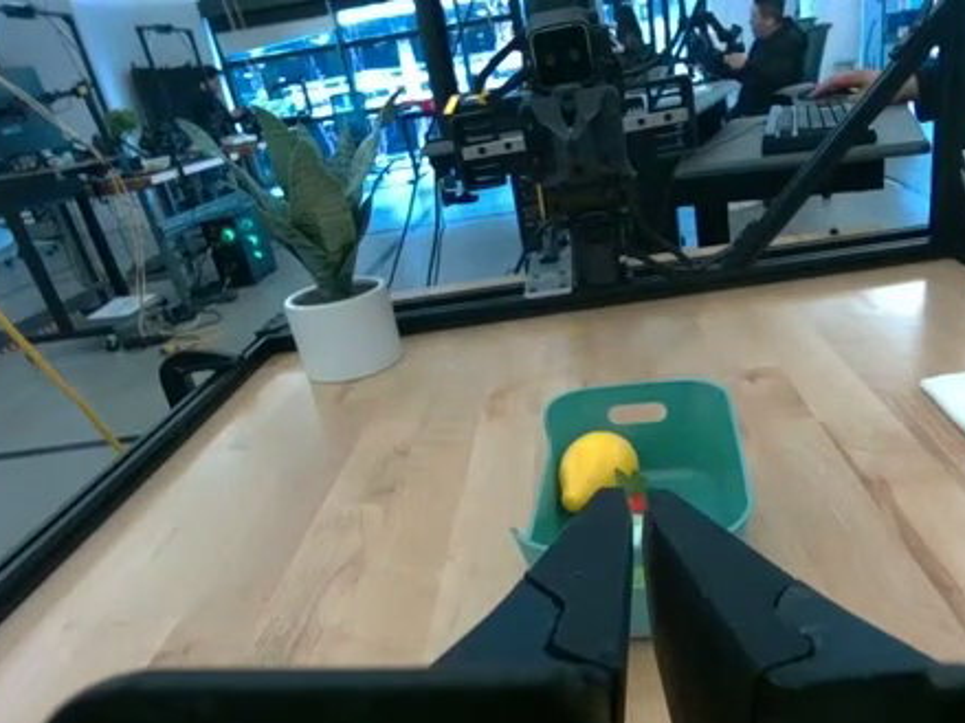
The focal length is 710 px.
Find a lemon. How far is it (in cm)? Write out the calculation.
Location: (601, 453)
Edge pixels: (560, 486), (626, 441)
Apparent size = sqrt((626 - 560)**2 + (486 - 441)**2) = 80 px
Actual size ~ 4.5 cm
Distance = focal length * actual size / apparent size = 710 * 4.5 / 80 = 39.9 cm
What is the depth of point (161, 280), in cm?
451.8
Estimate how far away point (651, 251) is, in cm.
81.0
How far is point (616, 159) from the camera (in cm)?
51.8
